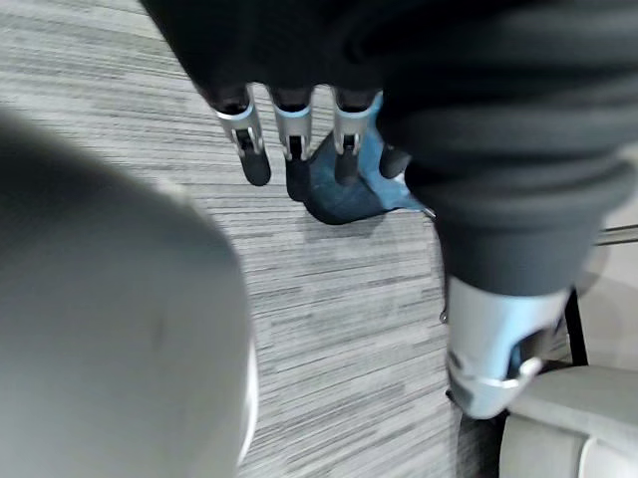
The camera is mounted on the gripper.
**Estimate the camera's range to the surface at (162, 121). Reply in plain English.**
Around 54.1 cm.

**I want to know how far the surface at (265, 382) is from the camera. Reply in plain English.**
Maybe 58.6 cm.

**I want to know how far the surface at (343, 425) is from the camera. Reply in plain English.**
66.2 cm.

